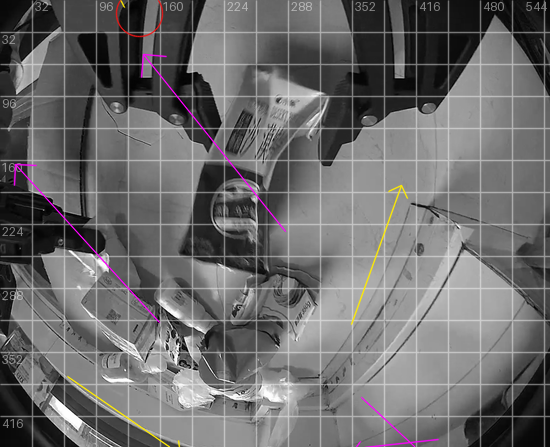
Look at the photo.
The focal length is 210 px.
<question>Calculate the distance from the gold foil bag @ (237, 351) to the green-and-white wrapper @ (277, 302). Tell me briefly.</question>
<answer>About 0.053 meters, straight-line.</answer>
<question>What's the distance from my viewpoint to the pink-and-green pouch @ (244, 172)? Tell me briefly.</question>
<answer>Roughly 0.093 meters.</answer>
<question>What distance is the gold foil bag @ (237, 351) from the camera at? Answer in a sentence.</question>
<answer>The gold foil bag @ (237, 351) sits about 0.135 meters away.</answer>
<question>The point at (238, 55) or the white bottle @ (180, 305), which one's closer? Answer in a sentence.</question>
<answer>The nearer one is the point at (238, 55).</answer>
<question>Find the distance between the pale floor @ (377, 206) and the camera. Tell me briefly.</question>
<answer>About 0.142 meters from the camera.</answer>
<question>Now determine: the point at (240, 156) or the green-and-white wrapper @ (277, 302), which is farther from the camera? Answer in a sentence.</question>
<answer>I'd go with the green-and-white wrapper @ (277, 302).</answer>
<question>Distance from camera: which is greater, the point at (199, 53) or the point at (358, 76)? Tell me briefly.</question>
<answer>The point at (199, 53), I'd say.</answer>
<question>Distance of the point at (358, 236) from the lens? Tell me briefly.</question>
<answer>About 0.150 meters.</answer>
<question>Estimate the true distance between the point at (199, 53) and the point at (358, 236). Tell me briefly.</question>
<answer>Straight line: 0.178 meters.</answer>
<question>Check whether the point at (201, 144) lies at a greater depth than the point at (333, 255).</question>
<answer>no</answer>
